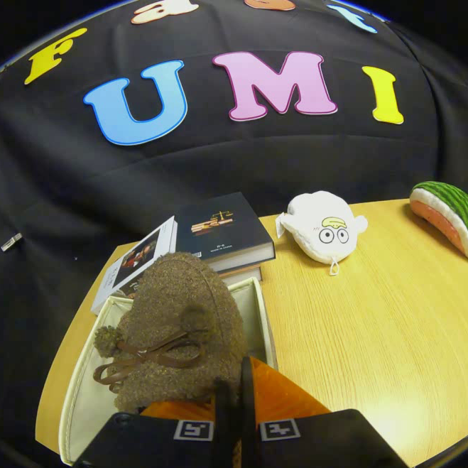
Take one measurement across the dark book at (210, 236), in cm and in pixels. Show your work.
True span: about 16.5 cm
Edges: (174, 247), (261, 223)
Span in the image = sqrt((261 - 174)^2 + (247 - 223)^2) = 90 px
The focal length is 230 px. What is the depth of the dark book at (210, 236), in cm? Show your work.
Distance from the camera = focal length * true span / span in the image = 230 * 16.5 / 90 = 42.2 cm
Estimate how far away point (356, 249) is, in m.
0.487
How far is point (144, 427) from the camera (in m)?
0.059
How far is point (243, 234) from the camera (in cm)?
39.8
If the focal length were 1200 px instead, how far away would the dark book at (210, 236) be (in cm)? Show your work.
Distance from the camera = focal length * true span / span in the image = 1200 * 16.5 / 90 = 220.0 cm
